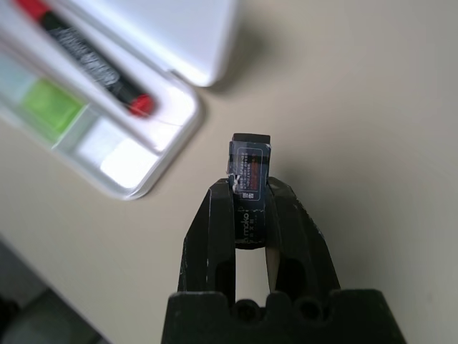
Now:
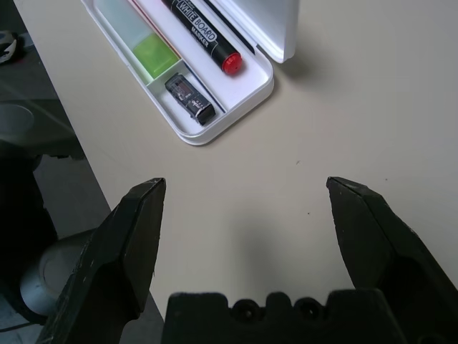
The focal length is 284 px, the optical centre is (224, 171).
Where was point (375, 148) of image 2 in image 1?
[318, 154]
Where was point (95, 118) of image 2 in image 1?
[3, 199]
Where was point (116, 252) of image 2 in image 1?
on the gripper
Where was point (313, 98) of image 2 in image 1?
[245, 115]
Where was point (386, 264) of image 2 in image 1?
on the gripper
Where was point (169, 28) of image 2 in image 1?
[58, 66]
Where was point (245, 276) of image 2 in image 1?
hidden
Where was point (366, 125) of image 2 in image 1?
[304, 131]
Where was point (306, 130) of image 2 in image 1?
hidden
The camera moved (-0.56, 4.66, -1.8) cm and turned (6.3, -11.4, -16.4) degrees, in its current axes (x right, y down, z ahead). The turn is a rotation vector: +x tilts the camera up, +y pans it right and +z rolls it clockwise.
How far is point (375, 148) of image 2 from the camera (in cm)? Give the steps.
Same point in image 1: (318, 154)
Lens distortion: small
Without the rotation = (318, 154) rotated by (-6.3, 11.4, 16.4) degrees = (382, 223)
Shift in y = 223 − 148 = 75 px
Pixels from centre = 223 − 171 = 52 px
Depth = (focal length × move down − pixels from centre × move ahead) / shift = (284 × 4.66 − 52 × (-1.8)) / 75 = (1323.44 − (-93.6)) / 75 = 1417.04 / 75 = 18.9 cm
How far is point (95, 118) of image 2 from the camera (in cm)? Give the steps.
Same point in image 1: (3, 199)
Lens distortion: small
Without the rotation = (3, 199) rotated by (-6.3, 11.4, 16.4) degrees = (78, 176)
Shift in y = 176 − 118 = 58 px
Pixels from centre = 176 − 171 = 5 px
Depth = (focal length × move down − pixels from centre × move ahead) / shift = (284 × 4.66 − 5 × (-1.8)) / 58 = (1323.44 − (-9)) / 58 = 1332.44 / 58 = 23.0 cm
